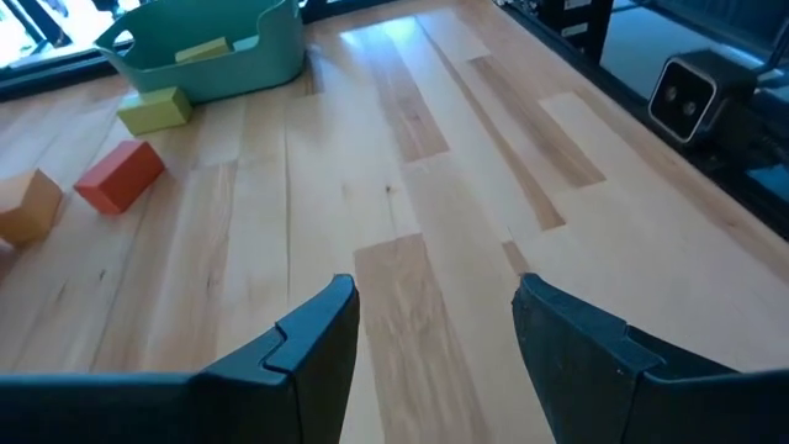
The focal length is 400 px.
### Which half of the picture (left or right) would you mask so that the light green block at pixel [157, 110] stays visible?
right

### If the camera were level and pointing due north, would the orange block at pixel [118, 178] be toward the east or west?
west

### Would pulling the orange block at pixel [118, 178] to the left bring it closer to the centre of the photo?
no

